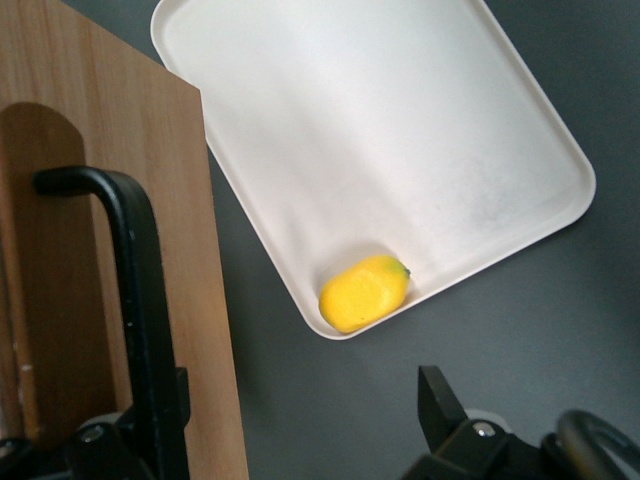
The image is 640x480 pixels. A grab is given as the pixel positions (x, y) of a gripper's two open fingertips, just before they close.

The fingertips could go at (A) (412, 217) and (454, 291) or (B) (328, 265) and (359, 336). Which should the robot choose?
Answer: B

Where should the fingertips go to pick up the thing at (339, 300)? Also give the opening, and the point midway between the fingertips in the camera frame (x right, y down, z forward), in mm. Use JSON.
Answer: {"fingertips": [[346, 254], [386, 325]], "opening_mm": 71, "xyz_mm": [36, 44, 338]}

